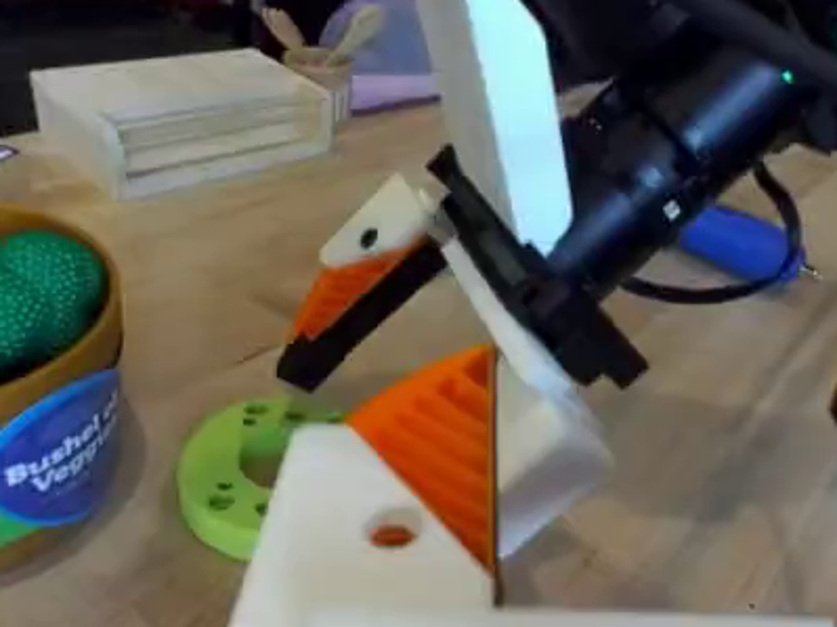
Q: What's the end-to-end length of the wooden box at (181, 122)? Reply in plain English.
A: I'd guess 20.8 cm.
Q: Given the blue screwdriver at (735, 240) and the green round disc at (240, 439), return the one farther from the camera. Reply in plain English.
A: The blue screwdriver is the more distant one.
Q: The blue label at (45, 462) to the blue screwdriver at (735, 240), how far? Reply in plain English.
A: About 47.7 cm apart.
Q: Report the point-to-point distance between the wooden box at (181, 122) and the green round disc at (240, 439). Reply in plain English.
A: I'd say 30.9 cm.
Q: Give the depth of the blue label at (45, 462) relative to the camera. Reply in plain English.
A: About 26.8 cm.
